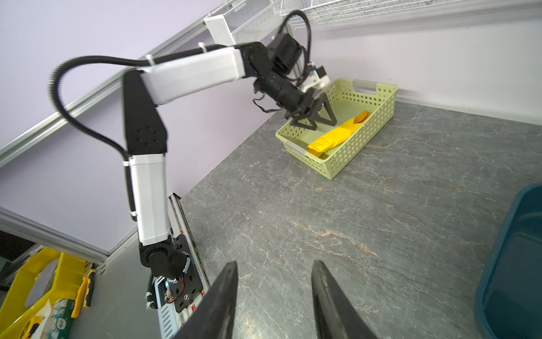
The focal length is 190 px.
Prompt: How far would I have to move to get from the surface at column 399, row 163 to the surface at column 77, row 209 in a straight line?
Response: It comes to 37 in.

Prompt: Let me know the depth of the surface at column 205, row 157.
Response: Maybe 30 in.

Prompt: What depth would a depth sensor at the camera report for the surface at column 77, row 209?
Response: Its depth is about 23 in.

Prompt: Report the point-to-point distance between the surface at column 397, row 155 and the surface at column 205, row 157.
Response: My estimate is 25 in.

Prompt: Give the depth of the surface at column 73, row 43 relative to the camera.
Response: Depth: 19 in.

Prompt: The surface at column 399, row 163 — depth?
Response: 18 in from the camera.

